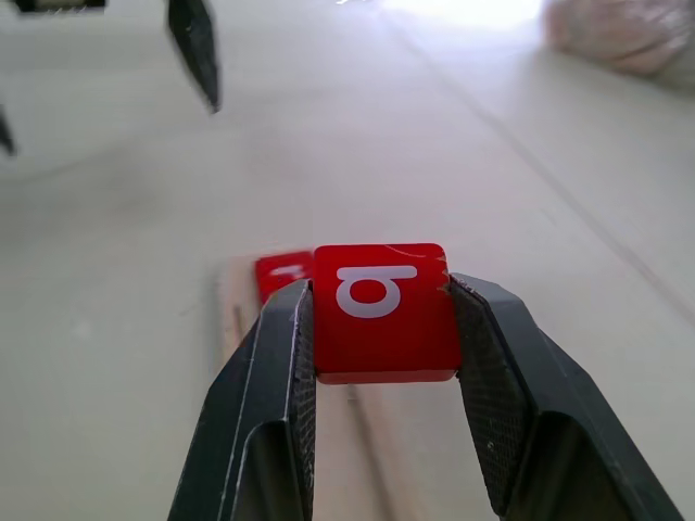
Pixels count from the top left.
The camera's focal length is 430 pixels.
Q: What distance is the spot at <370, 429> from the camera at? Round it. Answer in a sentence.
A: Seen from the camera, the spot at <370, 429> lies at a depth of 16 cm.
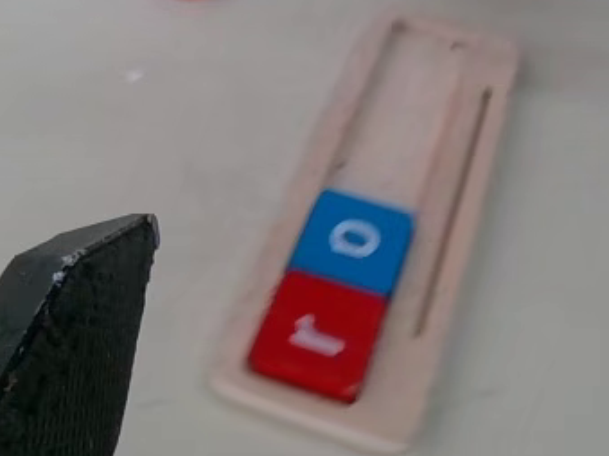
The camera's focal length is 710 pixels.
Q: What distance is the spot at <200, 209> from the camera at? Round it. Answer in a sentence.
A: Seen from the camera, the spot at <200, 209> lies at a depth of 22 cm.
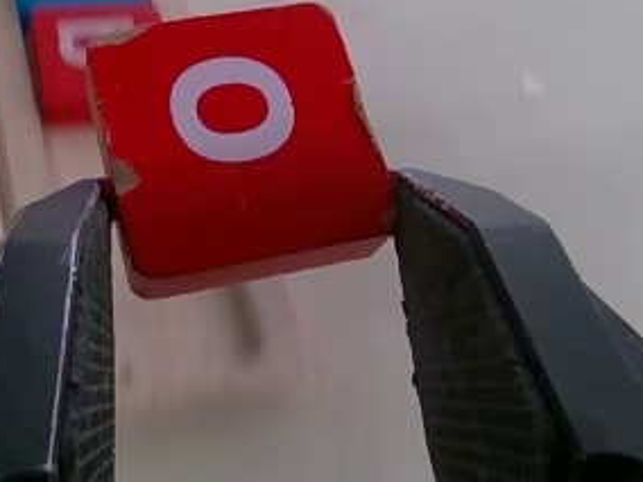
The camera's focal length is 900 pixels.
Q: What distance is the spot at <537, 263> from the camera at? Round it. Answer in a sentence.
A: Seen from the camera, the spot at <537, 263> lies at a depth of 8 cm.
